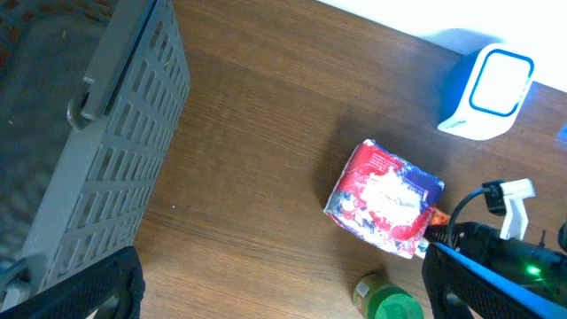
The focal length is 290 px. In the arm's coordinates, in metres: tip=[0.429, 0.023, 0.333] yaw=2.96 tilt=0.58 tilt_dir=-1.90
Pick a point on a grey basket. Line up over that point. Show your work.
Grey basket: pixel (95, 70)
Where the gripper would land: (260, 208)
Gap right in the image ~ -0.105 m
Gap up in the image ~ 0.092 m
Image right, in the arm's axes = (cos(yaw), sin(yaw)) = (cos(2.96), sin(2.96)) = (-0.984, 0.181)
Image up, in the arm's axes = (-sin(yaw), cos(yaw)) = (-0.181, -0.984)
Move = gap right * image right + gap up * image up = -0.105 * (-0.984, 0.181) + 0.092 * (-0.181, -0.984) = (0.087, -0.110) m
Goal = tip + move = (0.429, 0.023) + (0.087, -0.110) = (0.516, -0.087) m
Length of the move = sqrt(0.087**2 + (-0.110)**2) = 0.140 m
Lined up before moving (within 0.02 m)? 0.140 >= 0.02, so no
